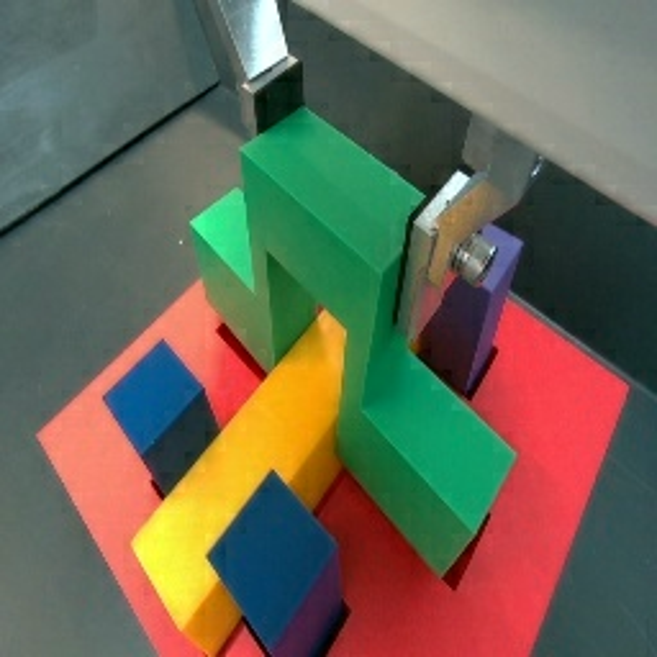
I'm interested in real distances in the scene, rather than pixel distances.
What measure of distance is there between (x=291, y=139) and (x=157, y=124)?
35.7 centimetres

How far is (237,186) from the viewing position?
0.382 metres

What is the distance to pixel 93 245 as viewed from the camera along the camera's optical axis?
35.0 centimetres

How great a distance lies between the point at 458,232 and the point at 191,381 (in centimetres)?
10.8

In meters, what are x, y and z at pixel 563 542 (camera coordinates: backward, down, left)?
(-0.179, 0.073, -0.109)

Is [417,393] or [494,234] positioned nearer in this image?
[417,393]

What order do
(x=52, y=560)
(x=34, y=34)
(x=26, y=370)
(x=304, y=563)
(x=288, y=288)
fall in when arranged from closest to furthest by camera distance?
(x=304, y=563) < (x=288, y=288) < (x=52, y=560) < (x=26, y=370) < (x=34, y=34)

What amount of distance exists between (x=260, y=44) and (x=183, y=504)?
129mm

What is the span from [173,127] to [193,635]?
394mm

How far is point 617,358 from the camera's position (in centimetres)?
28.1

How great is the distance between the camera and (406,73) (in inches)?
12.22

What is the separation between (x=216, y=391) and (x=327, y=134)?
12.4 centimetres

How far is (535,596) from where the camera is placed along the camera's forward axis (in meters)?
0.169

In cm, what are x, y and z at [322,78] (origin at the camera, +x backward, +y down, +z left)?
(-36.9, -17.4, -0.1)

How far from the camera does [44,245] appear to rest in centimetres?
35.2

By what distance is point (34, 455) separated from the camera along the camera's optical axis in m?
0.261

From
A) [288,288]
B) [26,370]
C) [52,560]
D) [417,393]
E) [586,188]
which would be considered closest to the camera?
[417,393]

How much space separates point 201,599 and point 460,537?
9.1 cm

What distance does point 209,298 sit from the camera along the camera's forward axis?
23.4cm

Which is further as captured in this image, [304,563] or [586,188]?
[586,188]

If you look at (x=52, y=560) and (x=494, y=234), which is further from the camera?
(x=52, y=560)

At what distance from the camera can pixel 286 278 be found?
174 mm

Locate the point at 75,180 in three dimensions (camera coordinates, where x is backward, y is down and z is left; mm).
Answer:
(-390, -109, 241)
